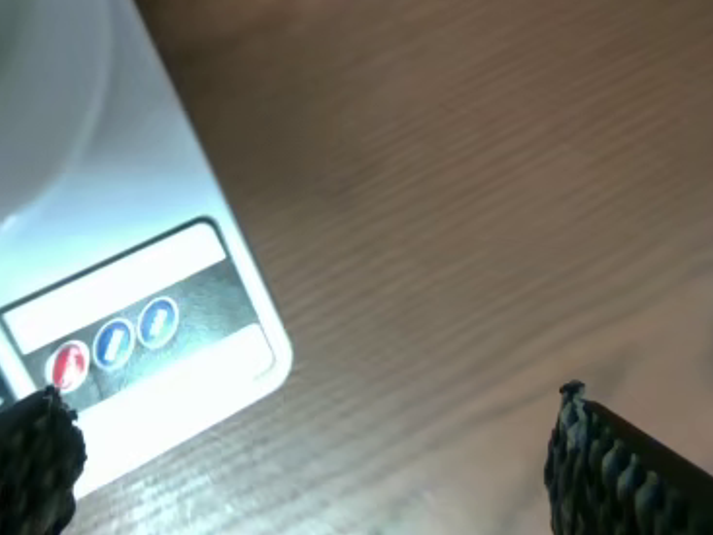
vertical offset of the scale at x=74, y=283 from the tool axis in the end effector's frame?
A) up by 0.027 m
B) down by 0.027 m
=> B
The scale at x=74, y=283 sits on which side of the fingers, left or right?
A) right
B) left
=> B
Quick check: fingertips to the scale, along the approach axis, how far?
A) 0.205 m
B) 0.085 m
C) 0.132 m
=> B
